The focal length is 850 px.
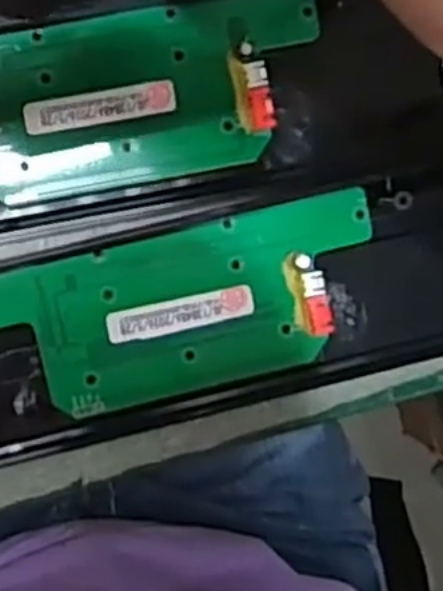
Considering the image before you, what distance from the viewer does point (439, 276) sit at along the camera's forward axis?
312mm

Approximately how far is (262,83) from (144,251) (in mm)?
66

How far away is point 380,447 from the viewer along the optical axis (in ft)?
3.900

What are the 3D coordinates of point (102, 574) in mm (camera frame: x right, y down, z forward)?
(-57, 134, 405)

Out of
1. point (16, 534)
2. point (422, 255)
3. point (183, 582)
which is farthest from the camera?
point (16, 534)

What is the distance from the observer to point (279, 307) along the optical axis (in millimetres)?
288

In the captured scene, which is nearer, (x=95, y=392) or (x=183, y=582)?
(x=95, y=392)

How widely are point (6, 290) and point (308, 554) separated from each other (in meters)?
0.267

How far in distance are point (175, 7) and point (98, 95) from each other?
0.038 meters

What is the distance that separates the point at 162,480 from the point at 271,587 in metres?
0.082

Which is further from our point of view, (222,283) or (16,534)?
(16,534)

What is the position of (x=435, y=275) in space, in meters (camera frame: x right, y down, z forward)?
(0.075, -0.007, 0.312)

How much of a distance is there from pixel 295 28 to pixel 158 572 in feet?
0.853

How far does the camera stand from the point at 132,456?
11.75 inches

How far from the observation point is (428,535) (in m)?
1.199

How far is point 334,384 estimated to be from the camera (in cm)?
30.9

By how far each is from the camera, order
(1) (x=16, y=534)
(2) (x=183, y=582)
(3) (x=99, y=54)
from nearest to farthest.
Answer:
1. (3) (x=99, y=54)
2. (2) (x=183, y=582)
3. (1) (x=16, y=534)

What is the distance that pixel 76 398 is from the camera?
0.278 meters

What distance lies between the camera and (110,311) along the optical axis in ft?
0.911

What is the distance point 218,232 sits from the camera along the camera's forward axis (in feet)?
0.936

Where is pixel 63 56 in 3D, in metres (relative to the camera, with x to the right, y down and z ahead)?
(-0.051, -0.077, 0.270)

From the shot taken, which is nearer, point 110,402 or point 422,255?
point 110,402

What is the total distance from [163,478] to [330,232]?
21.9 cm
